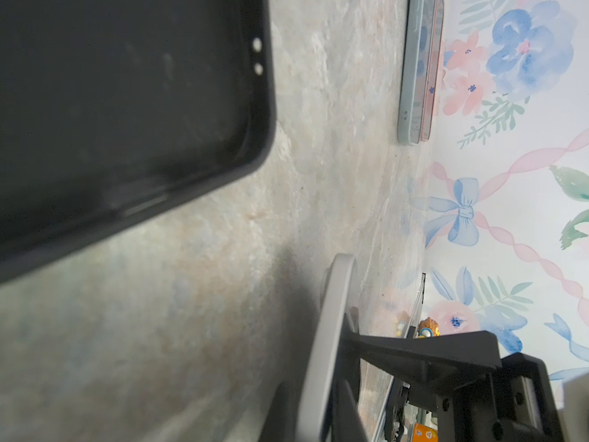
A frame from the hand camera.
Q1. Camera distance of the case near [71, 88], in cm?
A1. 4.7 cm

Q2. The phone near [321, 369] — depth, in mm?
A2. 86 mm

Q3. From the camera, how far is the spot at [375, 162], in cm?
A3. 20.9 cm

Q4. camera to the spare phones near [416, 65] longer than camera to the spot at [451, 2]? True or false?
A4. false

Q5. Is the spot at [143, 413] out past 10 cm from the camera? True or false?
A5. false

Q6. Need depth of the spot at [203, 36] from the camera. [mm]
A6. 67 mm

